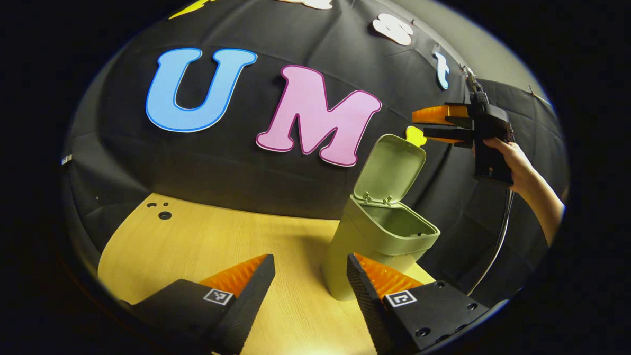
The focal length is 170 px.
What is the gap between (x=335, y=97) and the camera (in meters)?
0.474

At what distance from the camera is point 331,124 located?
0.508 m

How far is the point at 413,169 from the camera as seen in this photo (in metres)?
0.422

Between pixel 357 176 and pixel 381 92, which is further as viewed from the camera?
pixel 357 176

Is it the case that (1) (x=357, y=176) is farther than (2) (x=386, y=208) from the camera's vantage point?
Yes

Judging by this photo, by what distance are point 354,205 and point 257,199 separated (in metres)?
0.378

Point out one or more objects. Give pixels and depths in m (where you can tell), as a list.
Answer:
- wooden desktop (209,246): 0.398 m
- cable (497,246)
- pale green garbage bin (376,241): 0.273 m

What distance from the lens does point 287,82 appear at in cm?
41.4

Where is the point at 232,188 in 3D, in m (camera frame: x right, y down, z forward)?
(-0.292, 0.043, 0.542)

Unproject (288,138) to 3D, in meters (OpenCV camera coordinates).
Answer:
(-0.080, -0.135, 0.495)

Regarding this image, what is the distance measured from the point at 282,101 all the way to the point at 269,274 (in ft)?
1.539

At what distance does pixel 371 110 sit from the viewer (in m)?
0.521

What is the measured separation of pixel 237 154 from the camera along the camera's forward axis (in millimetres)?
481

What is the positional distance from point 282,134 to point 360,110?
26.9cm

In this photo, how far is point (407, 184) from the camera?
1.469 feet

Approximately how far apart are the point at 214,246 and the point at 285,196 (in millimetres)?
324

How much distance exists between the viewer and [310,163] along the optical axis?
565 mm
